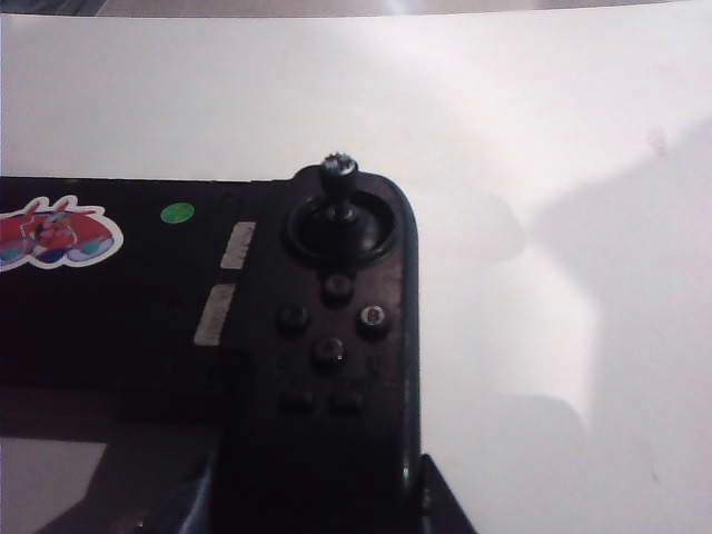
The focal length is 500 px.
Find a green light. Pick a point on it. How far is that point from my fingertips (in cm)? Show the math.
Where the fingertips would meet: at (315, 462), depth: about 9.6 cm
Green light: at (179, 211), depth: about 15.5 cm
Ahead = object depth - fingertip depth = 15.5 - 9.6 = 5.9 cm
Right of the fingertips: about -4.7 cm
Down from the fingertips: about -5.4 cm
Straight-line distance = sqrt(ahead^2 + right^2 + down^2) = sqrt(5.9^2 + (-4.7)^2 + (-5.4)^2) = 9.3 cm
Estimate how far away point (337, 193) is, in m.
0.119
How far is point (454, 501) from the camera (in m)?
0.084
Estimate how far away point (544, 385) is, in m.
0.146
